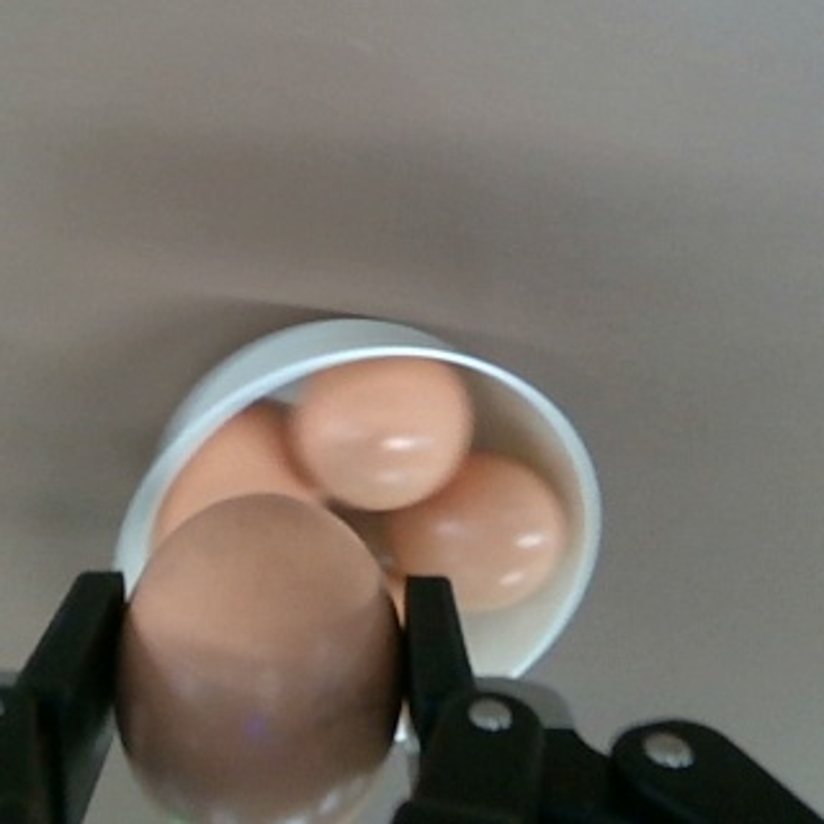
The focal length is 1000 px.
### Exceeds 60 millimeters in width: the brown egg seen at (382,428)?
Nope

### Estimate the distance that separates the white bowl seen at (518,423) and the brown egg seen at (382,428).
45 millimeters

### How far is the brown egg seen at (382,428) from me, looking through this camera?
236 millimeters

